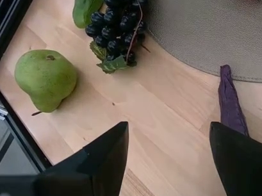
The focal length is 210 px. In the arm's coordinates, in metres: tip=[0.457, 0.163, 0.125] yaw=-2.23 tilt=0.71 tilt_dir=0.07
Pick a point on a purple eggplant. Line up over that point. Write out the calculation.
Purple eggplant: at (229, 104)
Where the gripper would land: (224, 127)
Offset right in the image ~ 0.011 m
Offset up in the image ~ 0.024 m
Image right, in the arm's axes = (cos(yaw), sin(yaw)) = (cos(-2.23), sin(-2.23)) = (-0.612, -0.790)
Image up, in the arm's axes = (-sin(yaw), cos(yaw)) = (0.790, -0.612)
Move = offset right * image right + offset up * image up = 0.011 * (-0.612, -0.790) + 0.024 * (0.790, -0.612) = (0.012, -0.023) m
New position = tip + move = (0.457, 0.163) + (0.012, -0.023) = (0.469, 0.140) m
Distance to move = sqrt(0.012**2 + (-0.023)**2) = 0.026 m
Lined up to begin with (within 0.02 m)? 0.026 >= 0.02, so no
